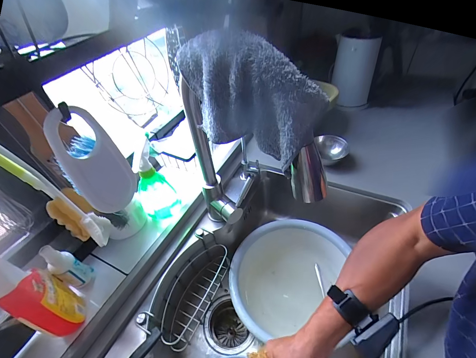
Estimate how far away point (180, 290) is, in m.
0.518
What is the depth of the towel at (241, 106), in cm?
31.9
